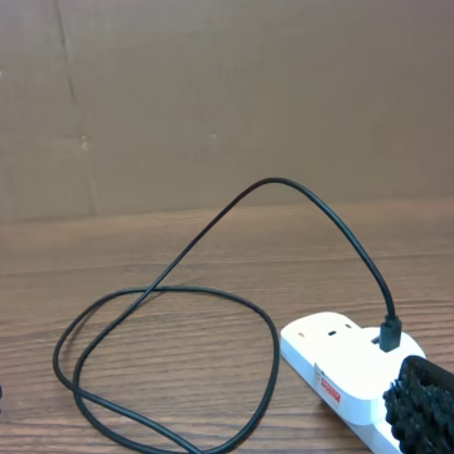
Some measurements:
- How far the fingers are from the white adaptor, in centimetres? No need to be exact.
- About 21 cm.
